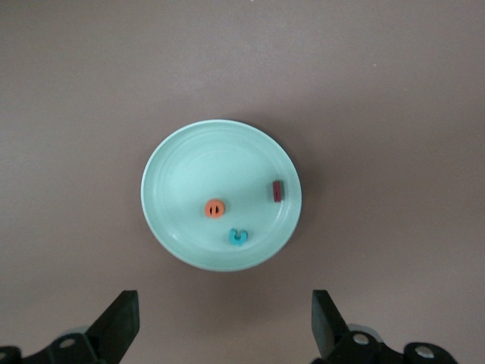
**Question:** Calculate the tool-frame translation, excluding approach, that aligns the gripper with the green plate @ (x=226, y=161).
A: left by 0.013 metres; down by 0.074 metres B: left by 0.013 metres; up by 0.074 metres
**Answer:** B

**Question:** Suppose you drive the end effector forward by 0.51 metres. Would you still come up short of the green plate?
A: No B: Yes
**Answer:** A

